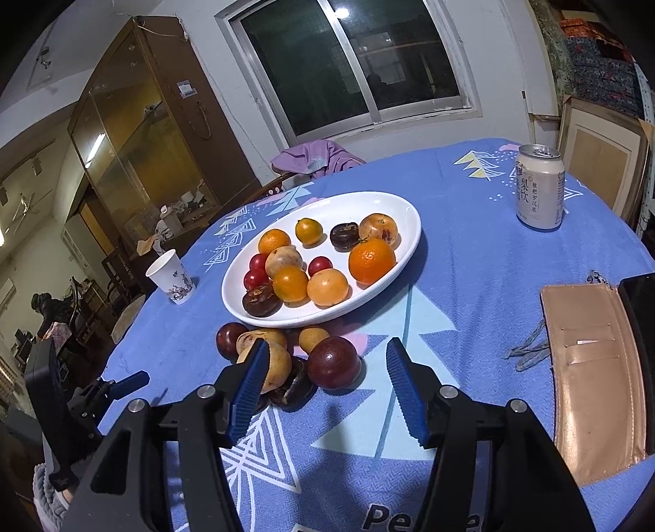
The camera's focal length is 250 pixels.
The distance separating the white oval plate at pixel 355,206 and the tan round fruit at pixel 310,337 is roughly 23.4cm.
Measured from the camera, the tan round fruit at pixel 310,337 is 20.4cm away.
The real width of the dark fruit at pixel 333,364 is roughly 3.8cm.
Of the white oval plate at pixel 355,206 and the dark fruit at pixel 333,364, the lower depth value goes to the dark fruit.
